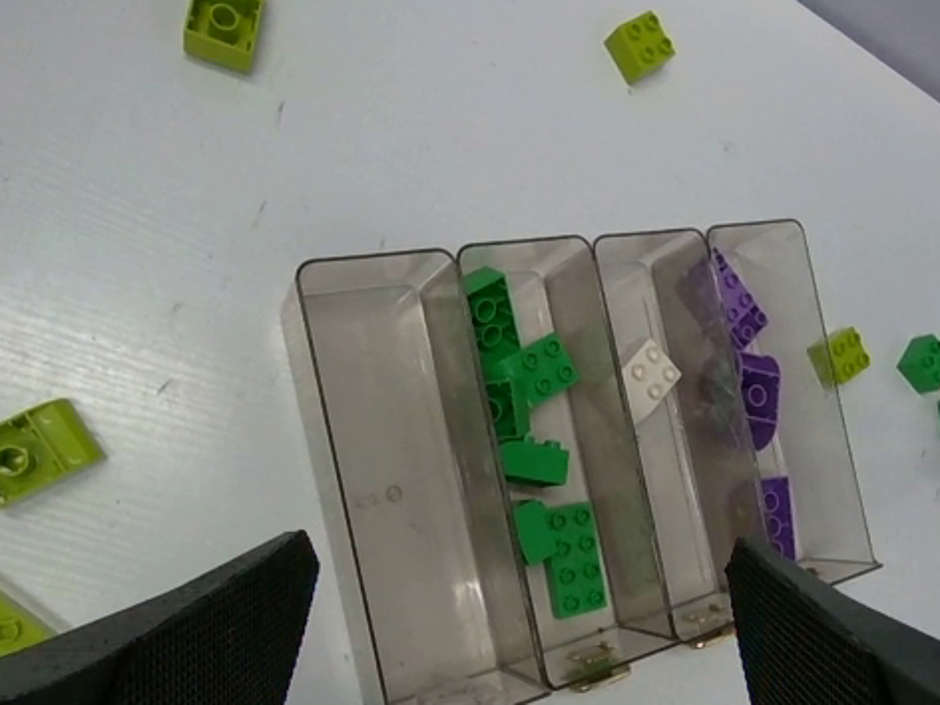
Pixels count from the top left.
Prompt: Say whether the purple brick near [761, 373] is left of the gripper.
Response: nope

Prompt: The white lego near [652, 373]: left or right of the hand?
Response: right

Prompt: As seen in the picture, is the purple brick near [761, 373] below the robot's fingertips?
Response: nope

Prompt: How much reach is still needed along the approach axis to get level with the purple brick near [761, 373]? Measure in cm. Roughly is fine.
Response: 27cm

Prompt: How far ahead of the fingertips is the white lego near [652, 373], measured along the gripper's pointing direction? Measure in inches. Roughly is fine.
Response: 10in

